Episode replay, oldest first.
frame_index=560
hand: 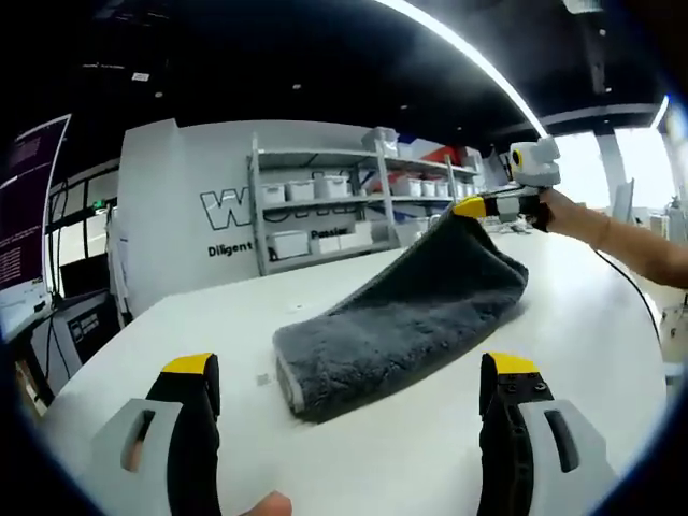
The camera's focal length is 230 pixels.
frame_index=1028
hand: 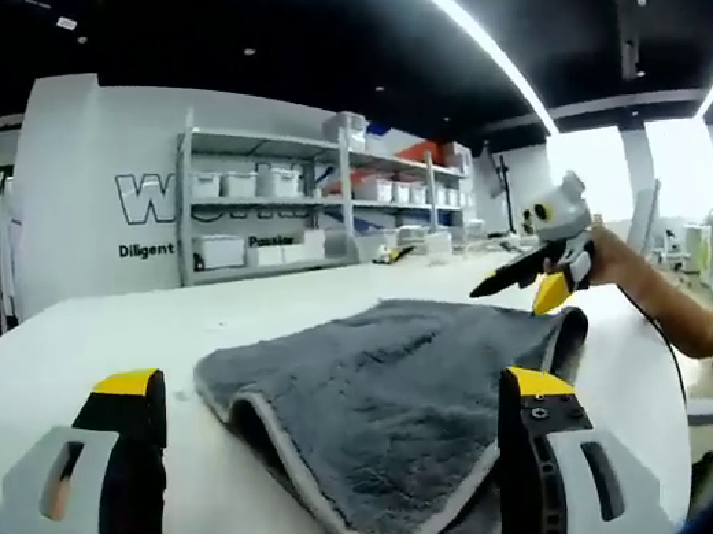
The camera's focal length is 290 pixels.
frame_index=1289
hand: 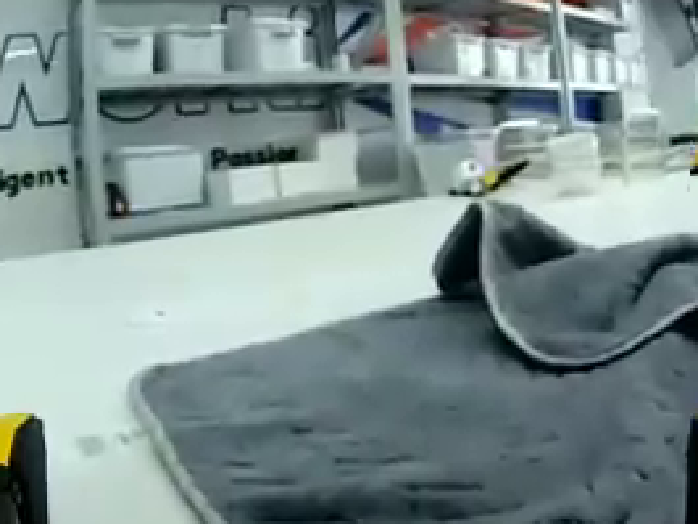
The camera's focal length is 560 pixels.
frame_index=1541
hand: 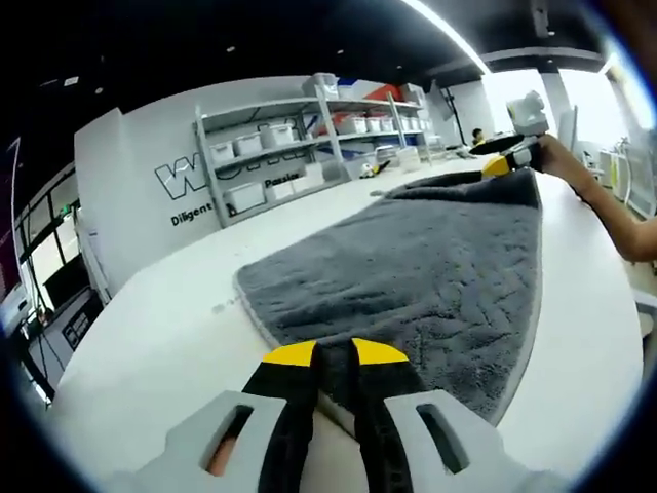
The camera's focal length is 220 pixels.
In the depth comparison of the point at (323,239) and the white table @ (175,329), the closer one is the white table @ (175,329).
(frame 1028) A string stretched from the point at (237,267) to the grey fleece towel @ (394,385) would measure 2.30 m.
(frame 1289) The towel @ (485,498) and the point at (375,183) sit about 2.79 m from each other.
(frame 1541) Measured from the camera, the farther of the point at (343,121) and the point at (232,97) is the point at (343,121).
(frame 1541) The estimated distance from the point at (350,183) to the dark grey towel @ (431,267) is 1.06 m.
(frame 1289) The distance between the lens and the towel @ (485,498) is 0.18 m.
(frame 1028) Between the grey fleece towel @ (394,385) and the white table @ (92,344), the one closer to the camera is the grey fleece towel.
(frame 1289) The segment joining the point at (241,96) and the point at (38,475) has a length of 2.99 m.
